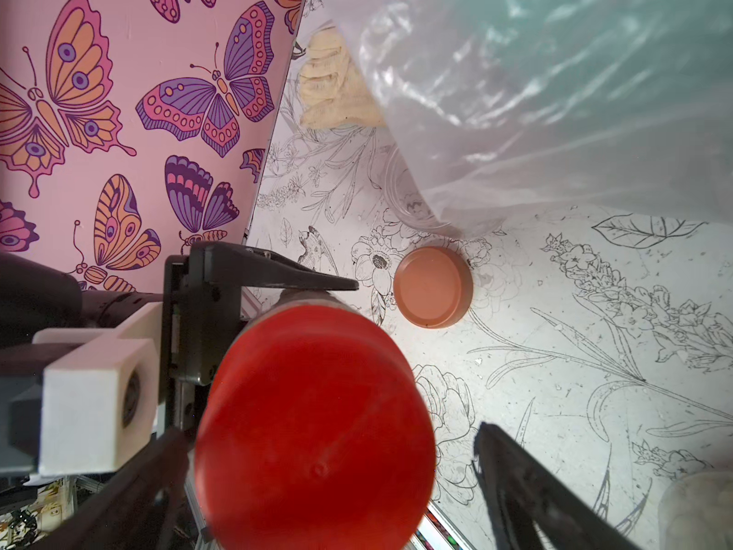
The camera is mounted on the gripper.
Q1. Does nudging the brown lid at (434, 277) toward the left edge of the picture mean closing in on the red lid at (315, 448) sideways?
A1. yes

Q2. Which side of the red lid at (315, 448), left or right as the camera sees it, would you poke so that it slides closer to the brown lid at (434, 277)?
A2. left

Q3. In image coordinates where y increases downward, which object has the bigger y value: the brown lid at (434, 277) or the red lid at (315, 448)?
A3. the red lid

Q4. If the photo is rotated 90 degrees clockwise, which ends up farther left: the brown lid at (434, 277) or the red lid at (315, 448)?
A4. the red lid

